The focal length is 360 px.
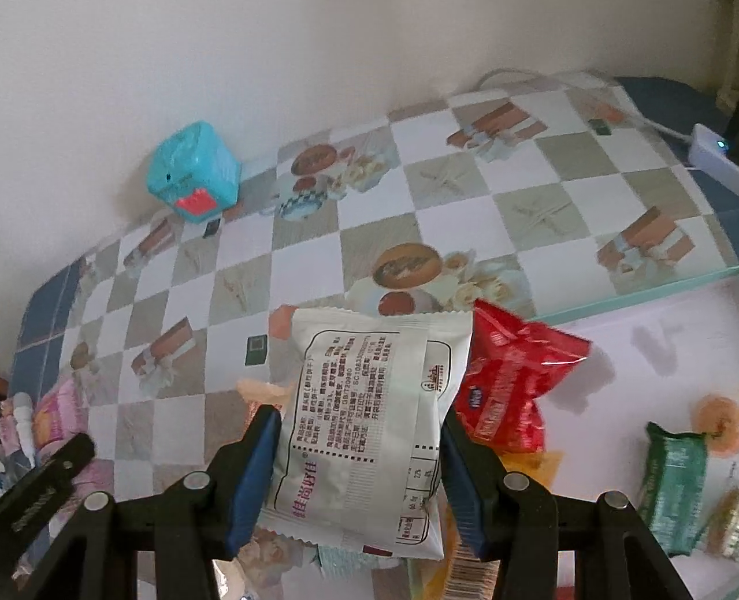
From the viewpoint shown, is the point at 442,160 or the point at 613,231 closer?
the point at 613,231

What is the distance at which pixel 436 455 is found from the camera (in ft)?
0.302

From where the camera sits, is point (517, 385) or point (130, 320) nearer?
point (517, 385)

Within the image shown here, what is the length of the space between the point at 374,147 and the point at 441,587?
0.363 meters

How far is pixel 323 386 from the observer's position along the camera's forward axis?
0.109 meters

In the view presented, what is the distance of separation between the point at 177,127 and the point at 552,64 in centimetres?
44.6

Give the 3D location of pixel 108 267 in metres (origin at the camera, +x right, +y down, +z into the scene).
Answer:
(-0.375, -0.053, 0.411)

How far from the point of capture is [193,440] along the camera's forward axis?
253mm

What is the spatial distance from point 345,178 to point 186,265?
19.4 centimetres

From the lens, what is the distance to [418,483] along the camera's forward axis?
89mm

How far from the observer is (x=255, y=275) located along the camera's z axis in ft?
1.016

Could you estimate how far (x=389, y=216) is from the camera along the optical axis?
11.62 inches

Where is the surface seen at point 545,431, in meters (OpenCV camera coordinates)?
(0.108, 0.078, 0.187)

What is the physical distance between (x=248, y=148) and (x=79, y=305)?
34.6 centimetres

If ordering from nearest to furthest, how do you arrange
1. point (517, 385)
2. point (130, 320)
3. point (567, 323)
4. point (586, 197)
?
point (517, 385), point (567, 323), point (586, 197), point (130, 320)

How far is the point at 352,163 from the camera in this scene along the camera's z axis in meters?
0.340

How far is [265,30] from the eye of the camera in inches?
10.31

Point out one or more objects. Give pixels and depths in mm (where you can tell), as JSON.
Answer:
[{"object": "orange round sweet", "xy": [721, 421]}, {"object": "red packet", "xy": [513, 386], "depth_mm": 162}, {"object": "white snack packet", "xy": [369, 427], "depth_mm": 99}, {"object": "green packet", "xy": [675, 484]}]
